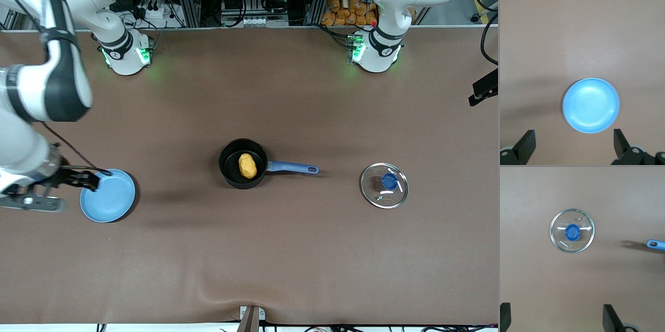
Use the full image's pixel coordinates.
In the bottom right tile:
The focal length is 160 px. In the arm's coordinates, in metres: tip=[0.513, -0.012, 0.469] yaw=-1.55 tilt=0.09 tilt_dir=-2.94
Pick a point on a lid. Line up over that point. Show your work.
Lid: pixel (571, 231)
Where the gripper would land: (562, 249)
Gap right in the picture ~ 0.035 m
Gap up in the picture ~ 0.071 m
Picture right, in the arm's axes = (cos(yaw), sin(yaw)) = (cos(-1.55), sin(-1.55)) = (0.021, -1.000)
Picture up, in the arm's axes = (-sin(yaw), cos(yaw)) = (1.000, 0.021)
Move = gap right * picture right + gap up * picture up = 0.035 * (0.021, -1.000) + 0.071 * (1.000, 0.021) = (0.072, -0.034) m
Goal = tip + move = (0.513, -0.012) + (0.072, -0.034) = (0.585, -0.046) m
Length of the move = sqrt(0.072**2 + (-0.034)**2) = 0.080 m
Already lined up (within 0.02 m)? 0.080 >= 0.02, so no
